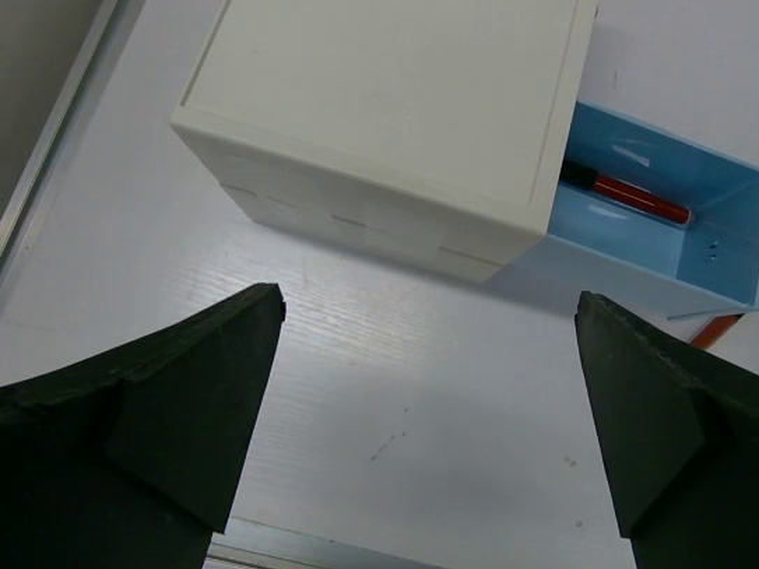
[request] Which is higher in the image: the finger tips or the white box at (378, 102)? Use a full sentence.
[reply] In the image, the white box at (378, 102) appears higher than the finger tips.
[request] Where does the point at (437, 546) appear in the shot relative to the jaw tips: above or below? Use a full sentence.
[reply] In the shot, the point at (437, 546) is below the jaw tips.
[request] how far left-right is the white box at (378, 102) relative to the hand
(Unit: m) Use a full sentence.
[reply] In the left-right direction, the white box at (378, 102) is displaced from the claw by 0.026 m to the left.
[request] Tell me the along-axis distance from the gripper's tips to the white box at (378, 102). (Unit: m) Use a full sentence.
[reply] The fingertips would come level with the white box at (378, 102) after a forward move of 0.119 m.
